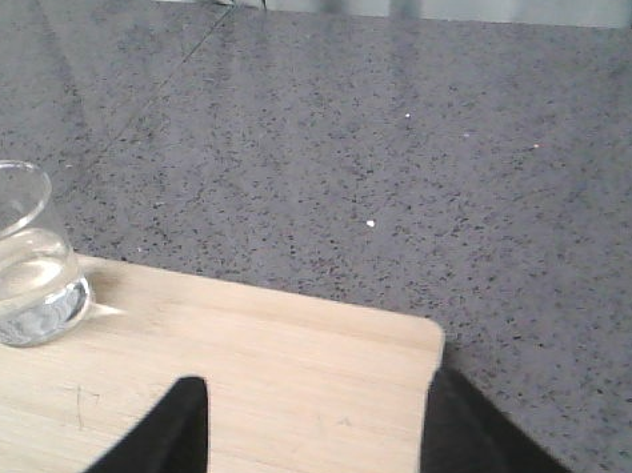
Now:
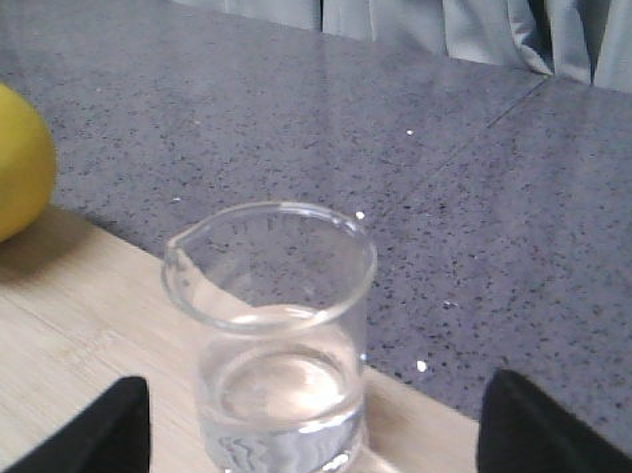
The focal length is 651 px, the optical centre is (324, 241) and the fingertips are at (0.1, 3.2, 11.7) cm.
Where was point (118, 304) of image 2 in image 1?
out of view
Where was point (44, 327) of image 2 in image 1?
out of view
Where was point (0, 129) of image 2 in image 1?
out of view
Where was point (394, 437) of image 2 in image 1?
[112, 292]
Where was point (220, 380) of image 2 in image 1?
out of view
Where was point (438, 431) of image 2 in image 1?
[140, 281]
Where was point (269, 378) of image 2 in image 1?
[16, 276]
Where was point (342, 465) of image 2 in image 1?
[78, 316]
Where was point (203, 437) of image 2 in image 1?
out of view
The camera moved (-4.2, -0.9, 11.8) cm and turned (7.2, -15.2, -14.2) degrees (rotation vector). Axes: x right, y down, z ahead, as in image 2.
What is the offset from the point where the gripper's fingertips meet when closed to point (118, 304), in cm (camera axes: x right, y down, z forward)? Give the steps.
Same point in image 1: out of view, so can't triangulate
Depth by eye ≈ 22.7 cm
Right of the camera = (x − centre x) × depth ÷ focal length = (118 − 324) × 22.7 ÷ 651 = -7.2 cm
Down from the camera = (y − centre y) × depth ÷ focal length = (304 − 241) × 22.7 ÷ 651 = 2.2 cm
From the fingertips = (right, down, depth) − fingertips = (-7.2, 2.2, 22.7) − (0.1, 3.2, 11.7) = (-7.3, -1.0, 11.0) cm
Would closing now pinch that exact spot? no
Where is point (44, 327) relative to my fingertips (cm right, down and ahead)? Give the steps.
Same point in image 1: out of view, so can't triangulate
Depth by eye ≈ 21.8 cm
Right of the camera = (x − centre x) × depth ÷ focal length = (44 − 324) × 21.8 ÷ 651 = -9.4 cm
Down from the camera = (y − centre y) × depth ÷ focal length = (327 − 241) × 21.8 ÷ 651 = 2.9 cm
From the fingertips = (right, down, depth) − fingertips = (-9.4, 2.9, 21.8) − (0.1, 3.2, 11.7) = (-9.5, -0.3, 10.1) cm
Would closing now pinch that exact spot? no
